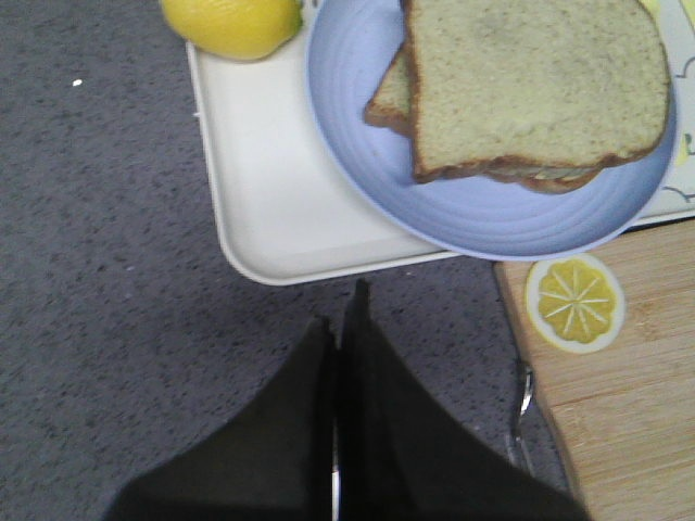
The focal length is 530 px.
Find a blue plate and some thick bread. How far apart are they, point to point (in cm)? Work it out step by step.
Blue plate: at (483, 217), depth ≈ 32.3 cm
Thick bread: at (566, 78), depth ≈ 28.5 cm
Offset across the image ≈ 8.0 cm
Depth offset = 32.3 - 28.5 = 3.8 cm
Distance = √(offset across the image² + depth offset²) = √(8.0² + 3.8²) = 8.9 cm
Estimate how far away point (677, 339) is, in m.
0.30
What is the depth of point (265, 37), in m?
0.31
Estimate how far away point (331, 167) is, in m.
0.33
